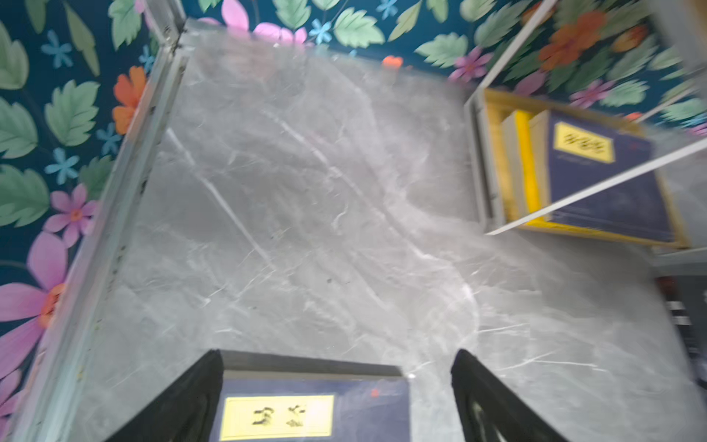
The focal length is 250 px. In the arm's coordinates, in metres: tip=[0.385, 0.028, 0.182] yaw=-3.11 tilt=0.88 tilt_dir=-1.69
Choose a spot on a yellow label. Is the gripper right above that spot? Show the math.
Yellow label: at (306, 406)
Spot straight below the gripper: (307, 348)
Gap right in the picture ≈ 0.000 m
Gap up in the picture ≈ -0.043 m
Picture right, in the arm's axes = (cos(yaw), sin(yaw)) = (cos(-3.11), sin(-3.11)) = (-1.000, -0.032)
Picture up, in the arm's axes = (-sin(yaw), cos(yaw)) = (0.032, -1.000)
Move = gap right × picture right + gap up × picture up = 0.000 × (-1.000, -0.032) + (-0.043) × (0.032, -1.000) = (-0.001, 0.043) m
Target = tip + move = (0.385, 0.028) + (-0.001, 0.043) = (0.384, 0.071) m
Distance to move = √((-0.001)² + 0.043²) = 0.043 m
Lined up (within 0.02 m)? 0.043 ≥ 0.02, so no
